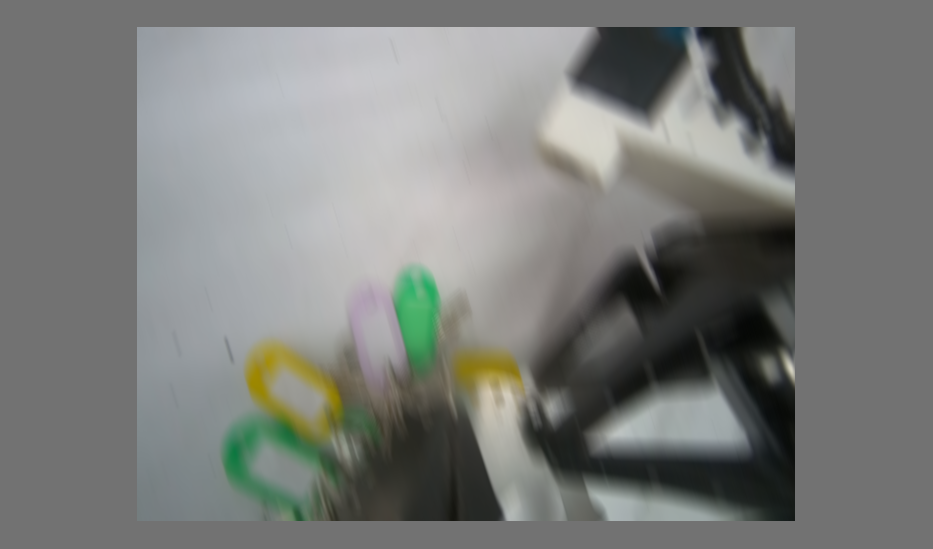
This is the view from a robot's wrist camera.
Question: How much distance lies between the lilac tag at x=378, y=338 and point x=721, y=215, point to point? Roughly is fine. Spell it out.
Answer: Fifteen centimetres.

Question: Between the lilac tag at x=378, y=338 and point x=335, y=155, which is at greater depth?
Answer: Point x=335, y=155.

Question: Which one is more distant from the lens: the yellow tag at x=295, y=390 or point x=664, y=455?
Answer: The yellow tag at x=295, y=390.

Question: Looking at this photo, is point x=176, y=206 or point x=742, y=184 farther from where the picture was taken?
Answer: Point x=176, y=206.

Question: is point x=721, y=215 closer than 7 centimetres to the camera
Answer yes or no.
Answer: No.

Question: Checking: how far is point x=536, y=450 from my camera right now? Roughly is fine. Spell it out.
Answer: Eleven centimetres.

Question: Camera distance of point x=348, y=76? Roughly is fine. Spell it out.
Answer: Eighteen centimetres.

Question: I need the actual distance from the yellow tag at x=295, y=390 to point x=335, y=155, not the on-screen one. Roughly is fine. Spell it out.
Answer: Twelve centimetres.

